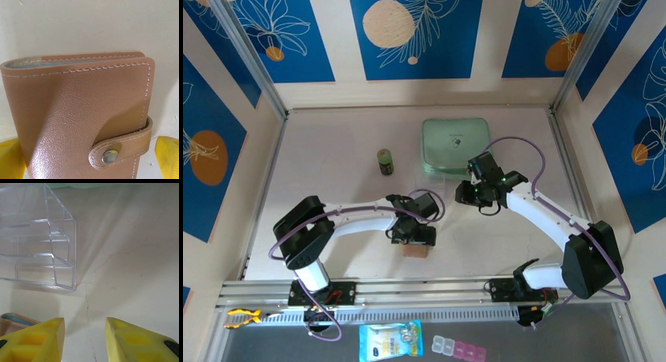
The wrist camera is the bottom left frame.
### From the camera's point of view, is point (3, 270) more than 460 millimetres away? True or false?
False.

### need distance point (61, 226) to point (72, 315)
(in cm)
Approx. 12 centimetres.

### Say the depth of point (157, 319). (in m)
Approx. 0.17 metres.

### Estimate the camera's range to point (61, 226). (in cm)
Approx. 19 centimetres.

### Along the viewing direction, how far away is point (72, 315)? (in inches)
Approx. 8 inches.

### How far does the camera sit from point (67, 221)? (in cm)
Approx. 19 centimetres.

